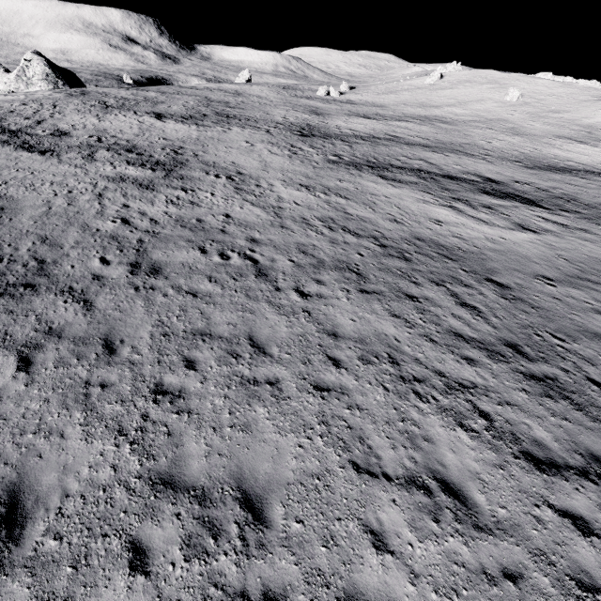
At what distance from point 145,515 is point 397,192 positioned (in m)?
22.9

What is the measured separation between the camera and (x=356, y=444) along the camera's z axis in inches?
269

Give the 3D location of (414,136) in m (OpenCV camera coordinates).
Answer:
(16.54, -23.76, 43.56)

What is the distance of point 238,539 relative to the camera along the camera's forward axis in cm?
529

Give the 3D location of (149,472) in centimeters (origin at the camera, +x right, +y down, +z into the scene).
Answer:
(-302, 345, 601)

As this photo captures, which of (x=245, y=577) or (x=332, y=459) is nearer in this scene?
(x=245, y=577)

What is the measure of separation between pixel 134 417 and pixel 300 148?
3072 cm

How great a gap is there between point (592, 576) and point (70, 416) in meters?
10.7

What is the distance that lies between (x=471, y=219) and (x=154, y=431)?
20351mm

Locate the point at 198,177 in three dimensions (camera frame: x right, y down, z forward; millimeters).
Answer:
(-7147, -8662, 21078)

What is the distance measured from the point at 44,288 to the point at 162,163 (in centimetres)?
1622

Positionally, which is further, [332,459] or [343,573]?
[332,459]

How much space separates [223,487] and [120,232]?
1238cm

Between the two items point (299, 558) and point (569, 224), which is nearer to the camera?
point (299, 558)

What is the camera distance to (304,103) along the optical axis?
66000 millimetres

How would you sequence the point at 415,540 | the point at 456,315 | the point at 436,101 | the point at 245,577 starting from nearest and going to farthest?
the point at 245,577, the point at 415,540, the point at 456,315, the point at 436,101

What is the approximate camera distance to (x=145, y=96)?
54.2 meters

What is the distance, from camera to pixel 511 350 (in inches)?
382

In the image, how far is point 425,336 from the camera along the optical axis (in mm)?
9898

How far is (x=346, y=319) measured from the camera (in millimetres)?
10242

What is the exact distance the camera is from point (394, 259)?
45.6 ft

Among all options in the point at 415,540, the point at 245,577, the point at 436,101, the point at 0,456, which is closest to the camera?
the point at 245,577

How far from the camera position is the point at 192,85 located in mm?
78625
